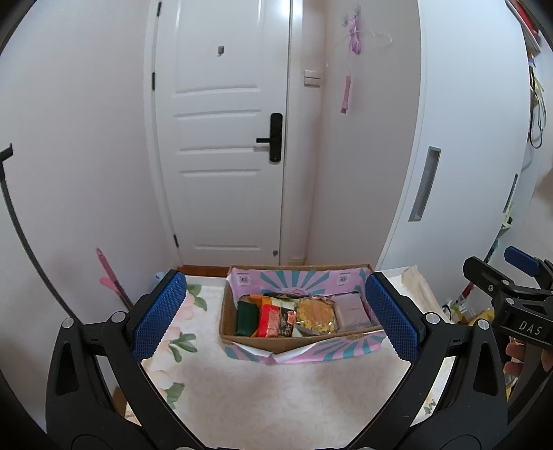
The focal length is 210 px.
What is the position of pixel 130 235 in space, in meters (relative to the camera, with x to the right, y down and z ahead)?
(-0.766, 0.129, 0.916)

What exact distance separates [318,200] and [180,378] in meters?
1.061

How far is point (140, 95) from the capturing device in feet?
2.818

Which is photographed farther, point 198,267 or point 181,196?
point 198,267

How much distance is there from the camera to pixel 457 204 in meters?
0.464

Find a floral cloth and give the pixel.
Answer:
(263, 398)

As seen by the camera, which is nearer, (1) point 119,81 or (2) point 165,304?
(2) point 165,304

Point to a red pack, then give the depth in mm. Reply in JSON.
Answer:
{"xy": [270, 320], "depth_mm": 347}

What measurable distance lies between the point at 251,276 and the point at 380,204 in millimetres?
378

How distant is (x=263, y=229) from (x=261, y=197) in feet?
0.758

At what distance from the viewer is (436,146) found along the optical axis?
0.373 metres

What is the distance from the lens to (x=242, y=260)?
1.512 m

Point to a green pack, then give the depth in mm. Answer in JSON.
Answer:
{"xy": [246, 318], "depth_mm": 391}

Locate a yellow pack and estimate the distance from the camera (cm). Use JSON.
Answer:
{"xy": [316, 316], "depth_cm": 37.7}

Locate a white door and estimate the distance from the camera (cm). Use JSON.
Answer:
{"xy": [221, 138], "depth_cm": 108.8}

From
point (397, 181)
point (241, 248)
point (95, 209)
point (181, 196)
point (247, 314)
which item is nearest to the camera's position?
point (247, 314)

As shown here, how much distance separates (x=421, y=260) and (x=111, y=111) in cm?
135.8

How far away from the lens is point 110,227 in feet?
2.451

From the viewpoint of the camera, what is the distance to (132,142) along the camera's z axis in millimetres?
882

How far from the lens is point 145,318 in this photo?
2.60 inches

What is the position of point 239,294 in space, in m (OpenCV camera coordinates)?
(-0.085, 0.188, 0.450)

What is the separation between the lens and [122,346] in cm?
4.7

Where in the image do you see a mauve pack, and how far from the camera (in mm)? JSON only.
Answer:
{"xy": [352, 308], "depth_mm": 403}
